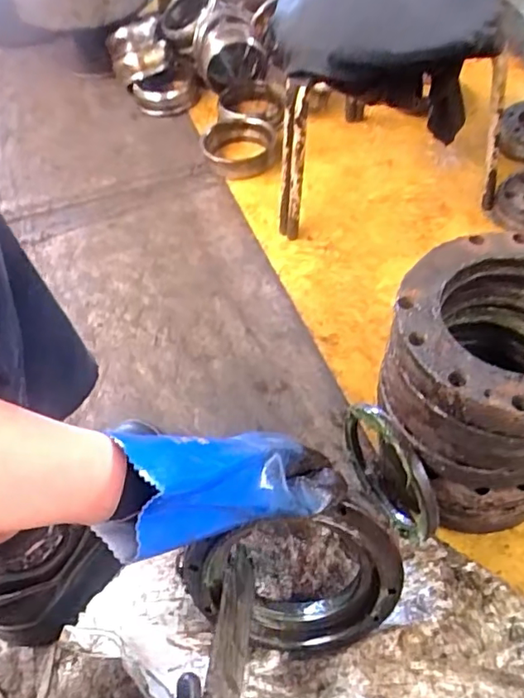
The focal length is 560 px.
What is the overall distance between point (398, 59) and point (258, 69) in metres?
0.443

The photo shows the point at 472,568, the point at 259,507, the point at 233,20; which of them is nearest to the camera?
the point at 259,507

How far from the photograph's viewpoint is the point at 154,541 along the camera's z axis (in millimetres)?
356

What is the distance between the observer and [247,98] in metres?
1.115

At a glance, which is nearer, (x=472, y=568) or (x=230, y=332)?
(x=472, y=568)

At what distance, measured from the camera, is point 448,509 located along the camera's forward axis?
0.552 metres

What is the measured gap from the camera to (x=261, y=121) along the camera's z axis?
3.325ft

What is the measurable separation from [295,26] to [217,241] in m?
0.321

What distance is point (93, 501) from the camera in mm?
355

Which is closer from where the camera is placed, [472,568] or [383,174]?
[472,568]

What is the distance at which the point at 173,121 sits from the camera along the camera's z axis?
1105mm

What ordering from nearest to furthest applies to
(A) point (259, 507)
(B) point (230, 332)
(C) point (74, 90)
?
(A) point (259, 507) → (B) point (230, 332) → (C) point (74, 90)

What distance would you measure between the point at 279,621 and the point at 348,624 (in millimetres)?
70

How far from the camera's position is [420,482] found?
0.502 m

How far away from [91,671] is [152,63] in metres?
1.021

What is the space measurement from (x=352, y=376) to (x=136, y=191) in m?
0.521

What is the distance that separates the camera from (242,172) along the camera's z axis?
989mm

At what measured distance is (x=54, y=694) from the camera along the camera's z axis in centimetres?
54.7

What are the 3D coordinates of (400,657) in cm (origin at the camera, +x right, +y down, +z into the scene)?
(13.3, 29.6, 51.0)

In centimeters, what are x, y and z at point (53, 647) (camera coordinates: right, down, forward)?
(-21.7, 31.2, 57.4)

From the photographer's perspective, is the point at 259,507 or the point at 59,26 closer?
the point at 259,507

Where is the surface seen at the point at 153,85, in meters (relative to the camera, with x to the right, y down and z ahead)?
(-0.200, -0.489, 1.099)

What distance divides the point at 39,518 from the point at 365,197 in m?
0.759
